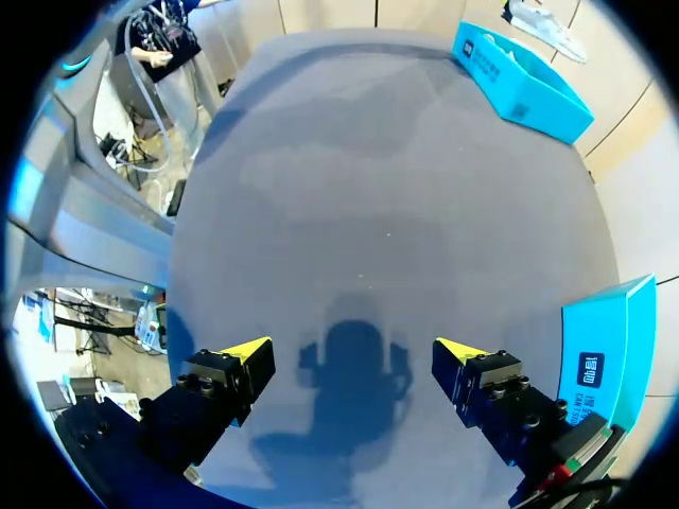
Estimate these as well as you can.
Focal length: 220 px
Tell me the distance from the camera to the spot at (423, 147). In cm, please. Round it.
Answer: 31 cm.
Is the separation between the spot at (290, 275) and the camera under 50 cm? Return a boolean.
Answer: True
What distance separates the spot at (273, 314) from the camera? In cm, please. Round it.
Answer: 26 cm.
